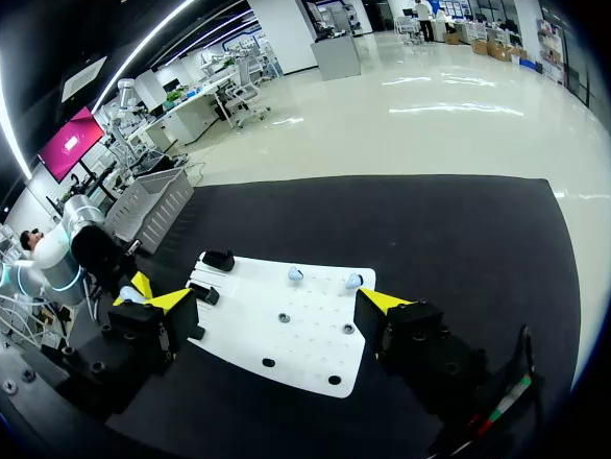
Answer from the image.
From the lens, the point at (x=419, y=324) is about 6.8 cm away.
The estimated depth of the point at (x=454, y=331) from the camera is 18.4 cm.
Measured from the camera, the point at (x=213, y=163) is 252.4 cm away.
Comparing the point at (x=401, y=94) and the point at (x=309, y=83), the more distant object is the point at (x=309, y=83).
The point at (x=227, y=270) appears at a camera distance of 32.2 cm.
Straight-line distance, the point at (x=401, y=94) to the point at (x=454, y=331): 284.8 cm.
